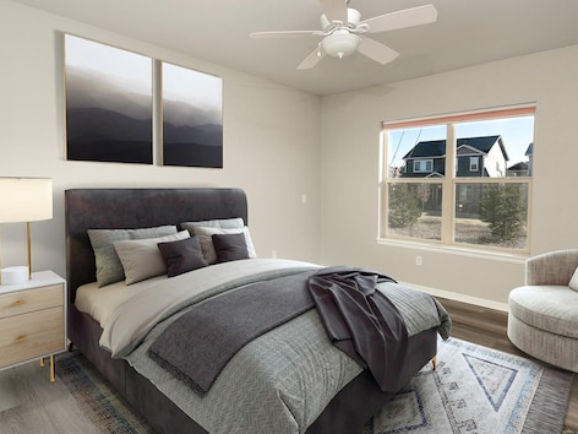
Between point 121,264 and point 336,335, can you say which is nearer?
point 336,335

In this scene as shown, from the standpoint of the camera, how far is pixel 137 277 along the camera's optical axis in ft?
8.93

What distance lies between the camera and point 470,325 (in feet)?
11.2

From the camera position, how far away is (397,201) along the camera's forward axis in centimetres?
475

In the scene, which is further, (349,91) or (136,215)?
(349,91)

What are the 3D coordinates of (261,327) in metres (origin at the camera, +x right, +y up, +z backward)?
(-0.13, -0.54, -1.78)

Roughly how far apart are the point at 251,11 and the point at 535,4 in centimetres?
208

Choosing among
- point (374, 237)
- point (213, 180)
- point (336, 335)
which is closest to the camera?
point (336, 335)

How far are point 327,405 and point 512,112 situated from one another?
360 centimetres

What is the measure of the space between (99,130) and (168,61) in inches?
38.3

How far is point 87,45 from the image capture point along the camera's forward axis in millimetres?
2989

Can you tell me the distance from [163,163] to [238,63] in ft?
4.42

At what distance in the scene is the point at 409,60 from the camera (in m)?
3.62

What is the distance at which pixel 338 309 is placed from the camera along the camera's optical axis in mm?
2017

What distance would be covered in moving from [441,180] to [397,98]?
1.18 m

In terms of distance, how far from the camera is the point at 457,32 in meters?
2.93

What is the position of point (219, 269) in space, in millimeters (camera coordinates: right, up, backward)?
(-500, -376, -2668)

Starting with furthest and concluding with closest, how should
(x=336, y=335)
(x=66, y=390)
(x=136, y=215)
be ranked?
(x=136, y=215) > (x=66, y=390) > (x=336, y=335)

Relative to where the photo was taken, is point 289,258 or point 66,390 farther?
point 289,258

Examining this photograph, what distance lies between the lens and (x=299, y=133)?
4976 mm

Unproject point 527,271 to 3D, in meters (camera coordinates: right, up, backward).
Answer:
(2.16, -0.49, -3.16)

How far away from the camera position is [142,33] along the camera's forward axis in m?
3.14

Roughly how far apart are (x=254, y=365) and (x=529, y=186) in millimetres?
3533
